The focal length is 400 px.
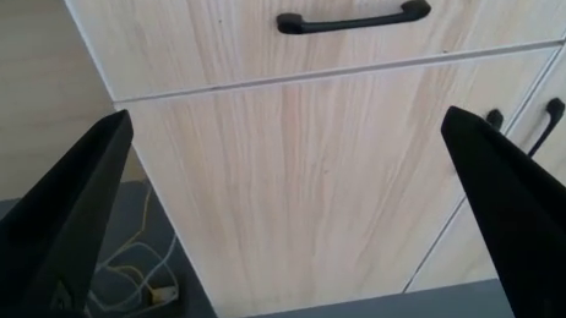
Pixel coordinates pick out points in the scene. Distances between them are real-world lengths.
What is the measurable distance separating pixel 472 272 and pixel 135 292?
869mm

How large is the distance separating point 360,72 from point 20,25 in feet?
2.471

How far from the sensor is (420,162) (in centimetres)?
60.0

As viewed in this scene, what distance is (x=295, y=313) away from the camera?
102.8 centimetres

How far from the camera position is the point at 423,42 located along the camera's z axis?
1.352 ft

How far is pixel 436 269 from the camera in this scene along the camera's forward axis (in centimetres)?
95.5

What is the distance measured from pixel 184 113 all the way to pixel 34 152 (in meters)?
0.911

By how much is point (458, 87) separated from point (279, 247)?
1.283ft

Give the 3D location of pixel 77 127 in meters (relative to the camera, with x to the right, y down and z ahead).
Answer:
(-0.559, -0.085, 1.052)

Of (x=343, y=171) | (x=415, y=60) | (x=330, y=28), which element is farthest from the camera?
(x=343, y=171)

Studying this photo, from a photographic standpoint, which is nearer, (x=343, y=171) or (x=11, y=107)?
(x=343, y=171)

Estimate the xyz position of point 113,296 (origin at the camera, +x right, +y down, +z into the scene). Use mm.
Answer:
(-467, 377, 1089)

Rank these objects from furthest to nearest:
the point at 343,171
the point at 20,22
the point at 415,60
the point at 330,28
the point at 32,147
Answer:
the point at 32,147 > the point at 20,22 > the point at 343,171 > the point at 415,60 > the point at 330,28

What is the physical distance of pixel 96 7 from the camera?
0.951 ft

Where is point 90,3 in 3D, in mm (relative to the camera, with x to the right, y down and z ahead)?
(-145, -117, 286)

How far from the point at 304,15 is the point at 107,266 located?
1035mm

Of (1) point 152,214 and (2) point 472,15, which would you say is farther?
(1) point 152,214

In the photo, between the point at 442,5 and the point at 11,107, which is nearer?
the point at 442,5

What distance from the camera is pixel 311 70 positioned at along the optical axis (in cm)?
41.0

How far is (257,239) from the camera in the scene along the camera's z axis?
0.666 metres

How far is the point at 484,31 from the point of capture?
423mm

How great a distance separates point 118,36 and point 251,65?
12.4 cm

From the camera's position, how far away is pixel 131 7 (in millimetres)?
297
